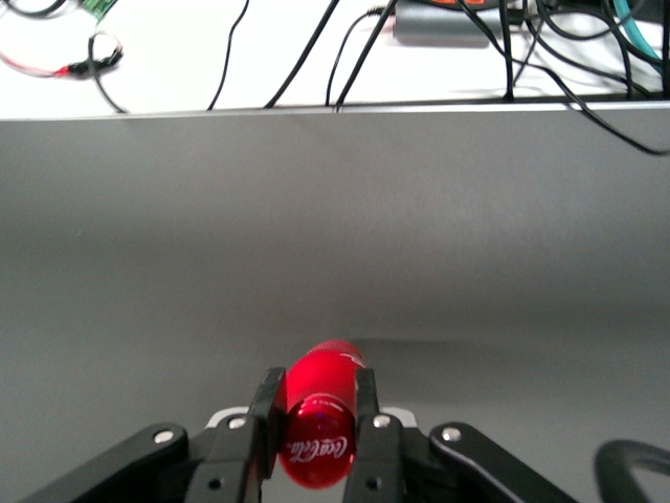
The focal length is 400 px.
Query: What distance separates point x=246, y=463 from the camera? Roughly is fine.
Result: ~0.10 metres.
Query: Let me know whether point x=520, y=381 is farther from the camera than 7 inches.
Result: Yep.
